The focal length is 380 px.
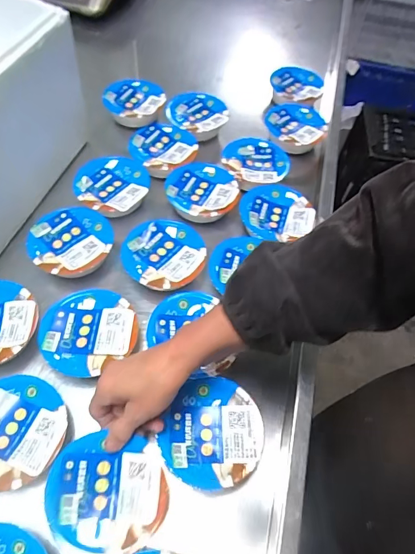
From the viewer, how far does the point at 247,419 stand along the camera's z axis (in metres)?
0.44

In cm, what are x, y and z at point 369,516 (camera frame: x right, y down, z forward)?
(15.8, 23.5, 37.6)

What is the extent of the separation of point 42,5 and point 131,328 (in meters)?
0.44

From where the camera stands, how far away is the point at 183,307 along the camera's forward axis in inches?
19.87

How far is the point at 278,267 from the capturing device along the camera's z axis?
34.8cm

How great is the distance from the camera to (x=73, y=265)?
1.717 feet

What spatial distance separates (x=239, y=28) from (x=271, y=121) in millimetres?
487

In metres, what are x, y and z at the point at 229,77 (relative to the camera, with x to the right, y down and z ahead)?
(0.069, -0.632, 1.237)

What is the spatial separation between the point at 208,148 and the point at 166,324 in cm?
42.1

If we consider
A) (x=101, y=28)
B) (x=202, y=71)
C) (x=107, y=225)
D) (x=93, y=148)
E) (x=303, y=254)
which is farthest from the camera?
(x=202, y=71)

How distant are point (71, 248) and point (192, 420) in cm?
29.3

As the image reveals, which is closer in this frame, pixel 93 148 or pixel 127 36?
pixel 93 148

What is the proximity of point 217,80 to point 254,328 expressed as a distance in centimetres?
110.6

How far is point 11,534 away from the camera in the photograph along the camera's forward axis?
0.36 meters

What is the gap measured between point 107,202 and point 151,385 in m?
0.34

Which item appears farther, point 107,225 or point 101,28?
point 101,28

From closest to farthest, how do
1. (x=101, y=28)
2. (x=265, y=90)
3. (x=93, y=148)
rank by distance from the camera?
(x=93, y=148) → (x=101, y=28) → (x=265, y=90)

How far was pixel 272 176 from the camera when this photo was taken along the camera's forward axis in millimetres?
659

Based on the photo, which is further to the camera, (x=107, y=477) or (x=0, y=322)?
(x=0, y=322)

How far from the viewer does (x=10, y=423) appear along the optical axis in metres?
0.42

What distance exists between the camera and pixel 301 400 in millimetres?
454

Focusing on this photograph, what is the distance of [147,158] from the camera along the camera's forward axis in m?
0.66

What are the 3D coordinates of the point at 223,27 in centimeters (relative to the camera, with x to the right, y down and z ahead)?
(4.2, -67.5, 105.5)
